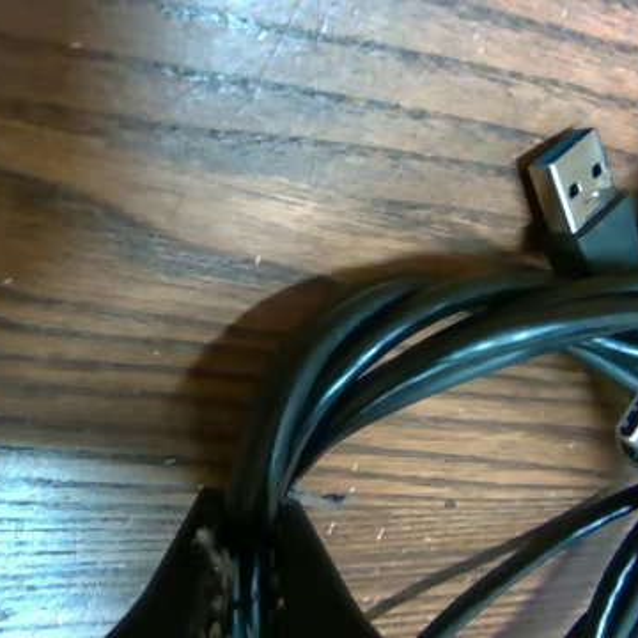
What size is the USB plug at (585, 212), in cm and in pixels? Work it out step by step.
Actual size: about 2.4 cm
Opposite edges: (563, 137), (603, 272)
Size in pixels = sqrt((603 - 563)^2 + (272 - 137)^2) = 141 px
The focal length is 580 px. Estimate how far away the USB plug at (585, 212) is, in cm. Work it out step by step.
Depth = focal length * actual size / size in pixels = 580 * 2.4 / 141 = 9.9 cm
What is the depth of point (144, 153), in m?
0.07
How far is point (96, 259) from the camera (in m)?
0.08
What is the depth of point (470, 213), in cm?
9.5
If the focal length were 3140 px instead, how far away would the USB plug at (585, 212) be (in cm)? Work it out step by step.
Depth = focal length * actual size / size in pixels = 3140 * 2.4 / 141 = 53.4 cm
